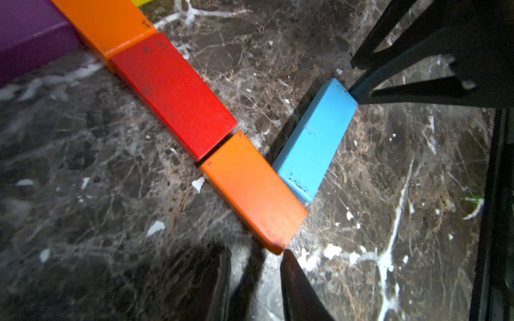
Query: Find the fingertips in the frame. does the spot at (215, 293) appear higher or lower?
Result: lower
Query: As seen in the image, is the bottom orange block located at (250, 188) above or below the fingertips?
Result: above
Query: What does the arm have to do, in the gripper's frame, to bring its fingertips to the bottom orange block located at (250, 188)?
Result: left 0.001 meters, then up 0.030 meters, then forward 0.015 meters
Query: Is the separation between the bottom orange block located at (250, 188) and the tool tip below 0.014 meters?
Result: no
